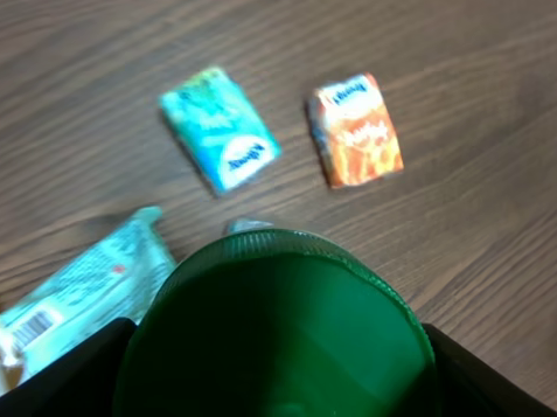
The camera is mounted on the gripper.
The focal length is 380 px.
- The packet at <218, 125> length (millimeters)?
- 74 millimeters.
- What's the actual width across the packet at <218, 125> (millimeters)?
- 51 millimeters.
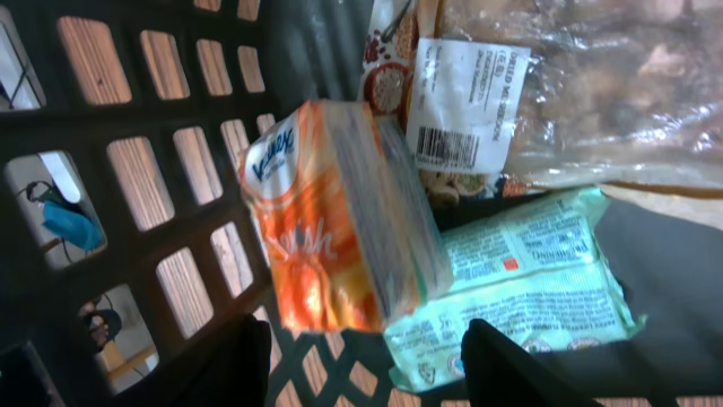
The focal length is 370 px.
- What's the actual width across the orange Kleenex pack (millimeters)?
- 65 millimeters.
